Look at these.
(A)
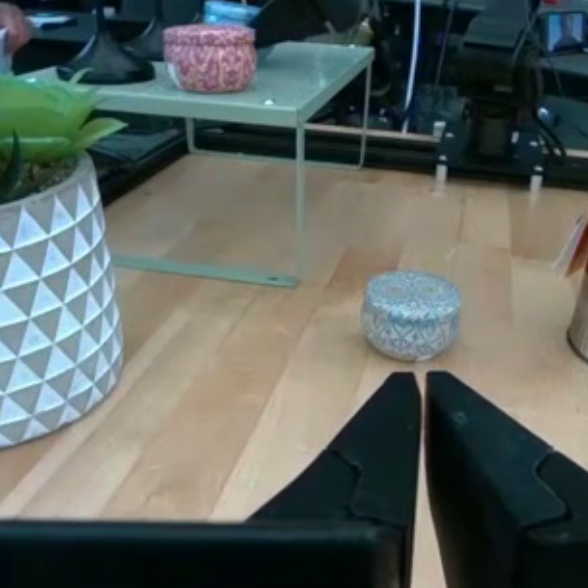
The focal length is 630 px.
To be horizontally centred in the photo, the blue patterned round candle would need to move left.
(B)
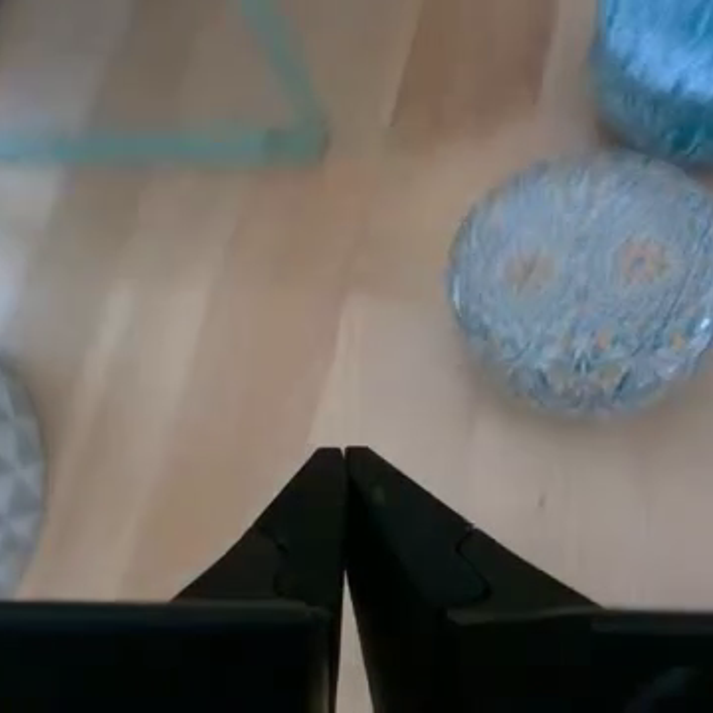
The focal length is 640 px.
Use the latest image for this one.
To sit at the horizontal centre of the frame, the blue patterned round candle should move left.
